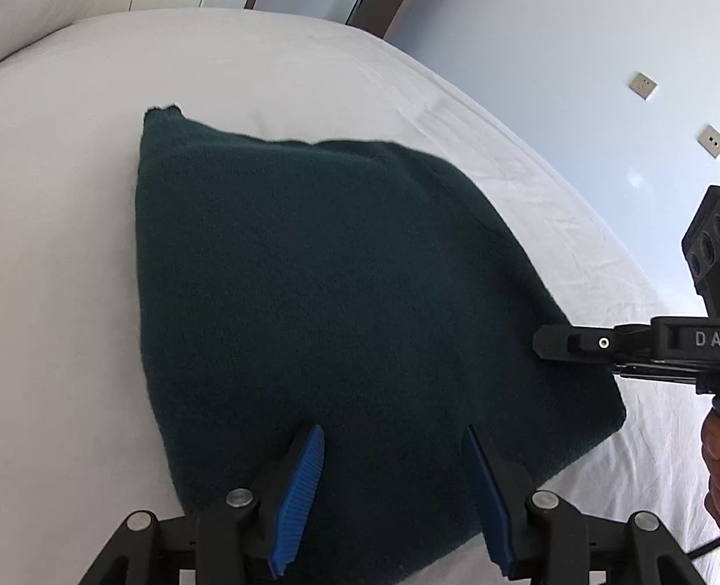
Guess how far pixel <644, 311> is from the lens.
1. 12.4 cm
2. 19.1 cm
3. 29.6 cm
3

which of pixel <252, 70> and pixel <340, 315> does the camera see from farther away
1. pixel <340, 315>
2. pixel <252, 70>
2

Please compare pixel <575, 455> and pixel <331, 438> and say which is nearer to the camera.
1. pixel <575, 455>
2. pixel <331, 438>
2

